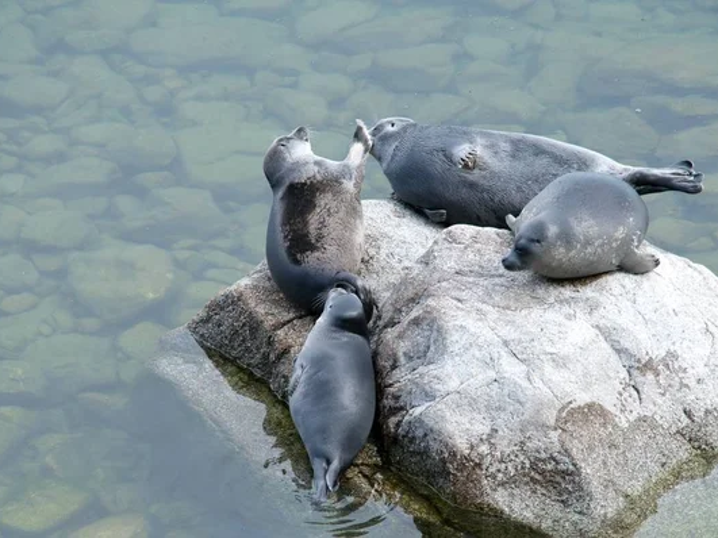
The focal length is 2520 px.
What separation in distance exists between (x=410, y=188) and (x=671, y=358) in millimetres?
3882

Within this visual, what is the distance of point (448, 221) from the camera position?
15103 millimetres

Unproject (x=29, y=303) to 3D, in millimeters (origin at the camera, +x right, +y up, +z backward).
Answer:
(-2316, -242, -17699)

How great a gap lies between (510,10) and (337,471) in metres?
14.2

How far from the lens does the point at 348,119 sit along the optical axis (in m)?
21.4

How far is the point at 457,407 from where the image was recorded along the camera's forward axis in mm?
11110

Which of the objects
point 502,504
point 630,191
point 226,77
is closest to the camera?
point 502,504

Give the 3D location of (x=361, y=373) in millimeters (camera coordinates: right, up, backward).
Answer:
(13, -488, -11742)

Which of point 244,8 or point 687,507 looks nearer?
point 687,507

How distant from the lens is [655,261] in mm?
12573

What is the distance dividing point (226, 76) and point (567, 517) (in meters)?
12.6

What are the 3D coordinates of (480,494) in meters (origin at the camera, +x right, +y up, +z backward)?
(0.53, -0.97, -10.88)

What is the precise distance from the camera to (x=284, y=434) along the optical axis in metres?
12.6

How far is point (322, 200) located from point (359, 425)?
2910mm

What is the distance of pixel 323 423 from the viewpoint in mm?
11297

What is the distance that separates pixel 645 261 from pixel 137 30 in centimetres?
1243

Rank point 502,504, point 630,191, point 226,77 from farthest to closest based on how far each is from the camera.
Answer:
point 226,77, point 630,191, point 502,504

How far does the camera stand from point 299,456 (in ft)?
39.9

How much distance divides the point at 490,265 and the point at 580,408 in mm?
1709

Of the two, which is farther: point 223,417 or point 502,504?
point 223,417

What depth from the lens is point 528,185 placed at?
1456 cm

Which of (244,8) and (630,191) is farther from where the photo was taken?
(244,8)

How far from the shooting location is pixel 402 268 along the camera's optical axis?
45.5 ft
